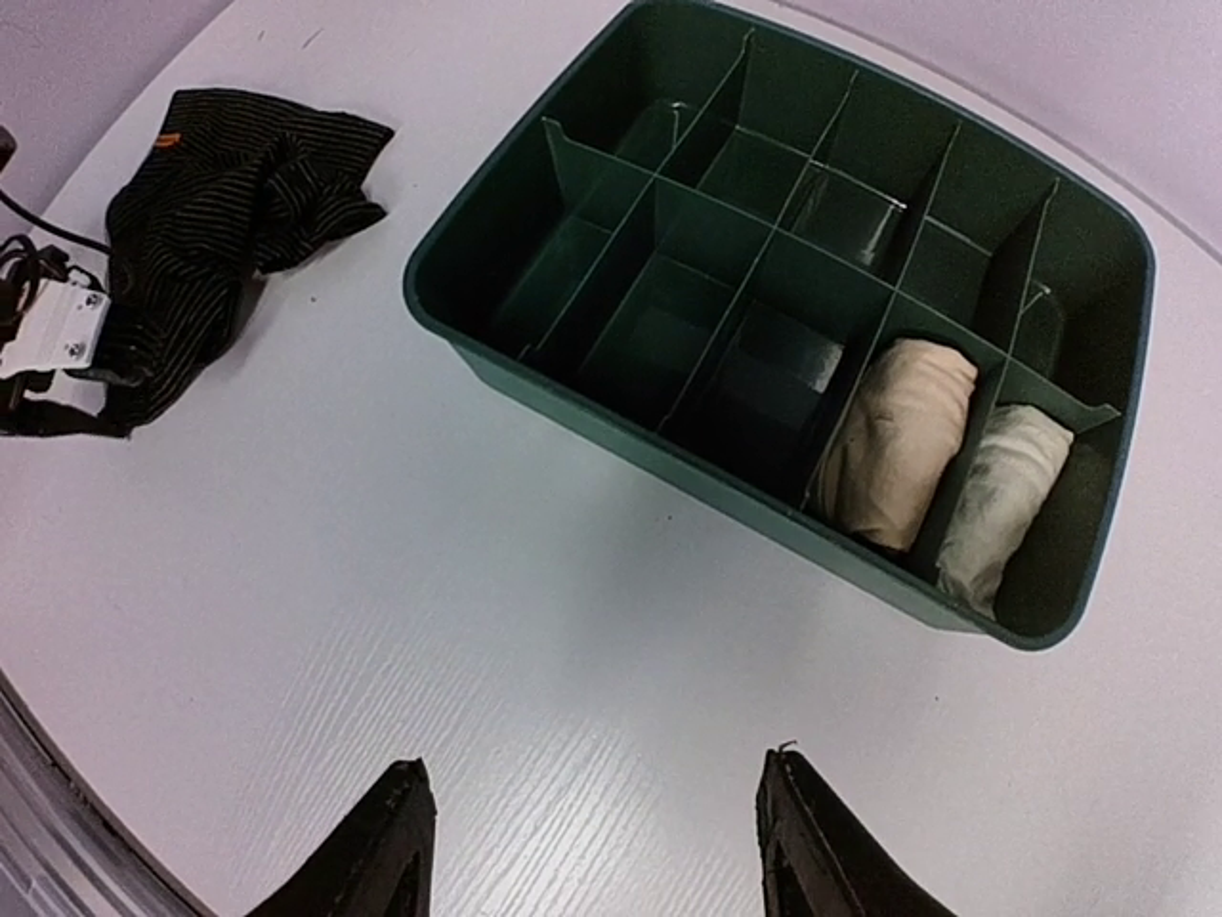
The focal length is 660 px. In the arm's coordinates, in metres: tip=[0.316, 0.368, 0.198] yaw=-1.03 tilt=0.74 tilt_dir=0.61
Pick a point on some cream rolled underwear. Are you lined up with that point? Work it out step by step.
Cream rolled underwear: pixel (898, 438)
Going straight down, the gripper lands at: (623, 696)
Gap right in the image ≈ 0.120 m
Gap up in the image ≈ 0.102 m
Image right, in the arm's axes = (cos(yaw), sin(yaw)) = (cos(-1.03), sin(-1.03)) = (0.515, -0.857)
Image up, in the arm's axes = (-sin(yaw), cos(yaw)) = (0.857, 0.515)
Move = gap right * image right + gap up * image up = 0.120 * (0.515, -0.857) + 0.102 * (0.857, 0.515) = (0.149, -0.050) m
Goal = tip + move = (0.316, 0.368) + (0.149, -0.050) = (0.465, 0.318) m
Distance to move = sqrt(0.149^2 + (-0.050)^2) = 0.157 m
Lined up (within 0.02 m)? 0.157 >= 0.02, so no
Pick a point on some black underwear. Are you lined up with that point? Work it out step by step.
Black underwear: pixel (212, 209)
Going straight down, the gripper lands at: (623, 696)
Gap right in the image ≈ -0.226 m
Gap up in the image ≈ 0.253 m
Image right, in the arm's axes = (cos(yaw), sin(yaw)) = (cos(-1.03), sin(-1.03)) = (0.515, -0.857)
Image up, in the arm's axes = (-sin(yaw), cos(yaw)) = (0.857, 0.515)
Move = gap right * image right + gap up * image up = -0.226 * (0.515, -0.857) + 0.253 * (0.857, 0.515) = (0.100, 0.324) m
Goal = tip + move = (0.316, 0.368) + (0.100, 0.324) = (0.416, 0.692) m
Distance to move = sqrt(0.100^2 + 0.324^2) = 0.339 m
Lined up (within 0.02 m)? 0.339 >= 0.02, so no
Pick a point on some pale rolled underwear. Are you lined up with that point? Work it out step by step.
Pale rolled underwear: pixel (1005, 497)
Going straight down, the gripper lands at: (623, 696)
Gap right in the image ≈ 0.171 m
Gap up in the image ≈ 0.075 m
Image right, in the arm's axes = (cos(yaw), sin(yaw)) = (cos(-1.03), sin(-1.03)) = (0.515, -0.857)
Image up, in the arm's axes = (-sin(yaw), cos(yaw)) = (0.857, 0.515)
Move = gap right * image right + gap up * image up = 0.171 * (0.515, -0.857) + 0.075 * (0.857, 0.515) = (0.152, -0.108) m
Goal = tip + move = (0.316, 0.368) + (0.152, -0.108) = (0.468, 0.260) m
Distance to move = sqrt(0.152^2 + (-0.108)^2) = 0.186 m
Lined up (within 0.02 m)? 0.186 >= 0.02, so no
